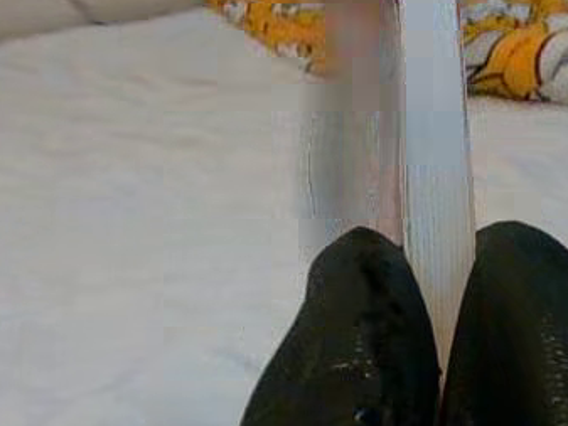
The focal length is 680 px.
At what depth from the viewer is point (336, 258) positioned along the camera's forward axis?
3.09 inches

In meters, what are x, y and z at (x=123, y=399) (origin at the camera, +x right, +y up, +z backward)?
(-0.098, -0.117, -0.449)

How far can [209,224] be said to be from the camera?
61.5 cm

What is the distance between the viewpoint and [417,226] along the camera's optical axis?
81mm

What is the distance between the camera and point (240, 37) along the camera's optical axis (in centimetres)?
116.4

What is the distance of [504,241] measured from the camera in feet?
0.25

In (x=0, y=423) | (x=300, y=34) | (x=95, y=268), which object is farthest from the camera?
(x=300, y=34)

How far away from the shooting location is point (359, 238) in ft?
0.26

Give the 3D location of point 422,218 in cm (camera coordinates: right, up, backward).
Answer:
(1.7, -0.1, -8.1)

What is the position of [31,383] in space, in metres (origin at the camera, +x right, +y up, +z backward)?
(-0.158, -0.108, -0.464)

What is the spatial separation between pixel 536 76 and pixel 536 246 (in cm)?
76.5

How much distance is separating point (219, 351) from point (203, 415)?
49mm

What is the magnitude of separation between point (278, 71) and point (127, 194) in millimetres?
381

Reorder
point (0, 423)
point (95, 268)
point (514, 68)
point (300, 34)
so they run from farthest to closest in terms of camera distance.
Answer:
1. point (300, 34)
2. point (514, 68)
3. point (95, 268)
4. point (0, 423)

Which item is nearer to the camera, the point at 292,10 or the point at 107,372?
the point at 107,372

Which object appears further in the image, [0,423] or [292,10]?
[292,10]

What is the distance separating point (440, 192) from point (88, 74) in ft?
3.37

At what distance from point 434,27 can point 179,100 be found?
2.796 ft

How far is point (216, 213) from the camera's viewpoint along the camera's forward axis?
0.64 m

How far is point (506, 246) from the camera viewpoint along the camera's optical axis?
0.07 m

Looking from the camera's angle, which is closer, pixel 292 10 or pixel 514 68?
pixel 514 68

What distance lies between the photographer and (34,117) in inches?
35.79

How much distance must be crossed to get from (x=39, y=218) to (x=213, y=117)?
0.27 m
